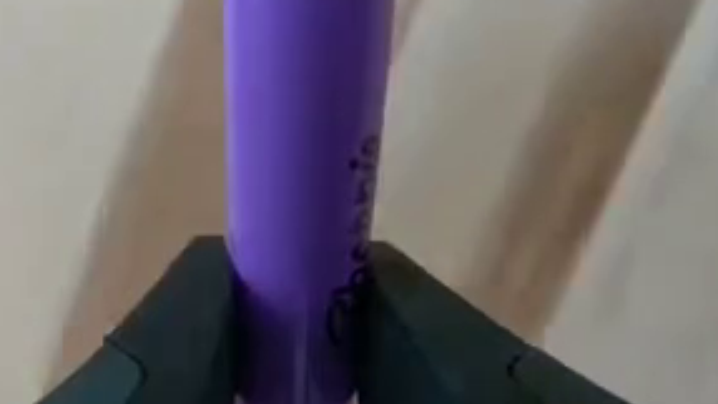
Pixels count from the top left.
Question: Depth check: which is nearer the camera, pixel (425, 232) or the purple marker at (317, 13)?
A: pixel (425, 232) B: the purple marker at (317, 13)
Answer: B

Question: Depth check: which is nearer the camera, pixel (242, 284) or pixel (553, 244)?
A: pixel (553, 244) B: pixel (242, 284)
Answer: B

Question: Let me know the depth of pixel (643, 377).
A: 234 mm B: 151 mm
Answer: B

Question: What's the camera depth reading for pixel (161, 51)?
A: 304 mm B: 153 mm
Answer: B

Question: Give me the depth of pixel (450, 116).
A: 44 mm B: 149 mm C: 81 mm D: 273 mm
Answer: B

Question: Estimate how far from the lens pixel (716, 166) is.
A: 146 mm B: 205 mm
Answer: A

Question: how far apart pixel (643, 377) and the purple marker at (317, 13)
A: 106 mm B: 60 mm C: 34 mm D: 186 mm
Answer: A

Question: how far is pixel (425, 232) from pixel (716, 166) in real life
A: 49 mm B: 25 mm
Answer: A

